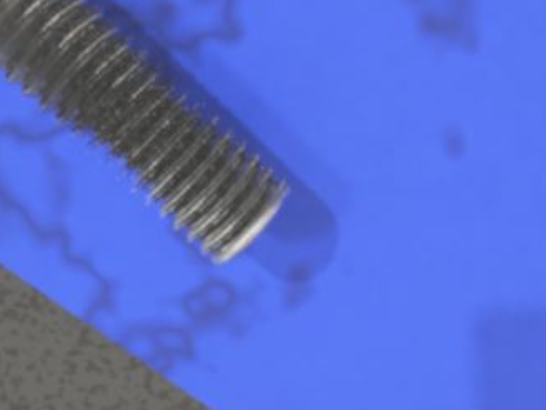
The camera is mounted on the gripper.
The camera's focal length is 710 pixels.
Input: The bolt @ <39, 27> closer than the spot at <343, 177>? Answer yes or no.
Output: Yes.
Input: Looking at this photo, what's the depth of the spot at <205, 85>? Give it in millimeters.
Output: 110
Input: Of the two, the spot at <129, 379> and the spot at <486, 62>, which one is farther back?
Output: spot at <129, 379>
